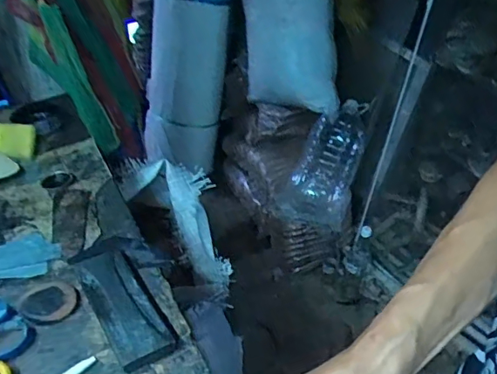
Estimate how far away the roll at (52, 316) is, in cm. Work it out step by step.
Edge pixels: (19, 312), (78, 292)
Real size: about 6.5 cm
Size in the image = sqrt((78 - 19)^2 + (312 - 292)^2) = 62 px
Focal length: about 500 px
Depth = focal length * real size / size in the image = 500 * 6.5 / 62 = 52.4 cm
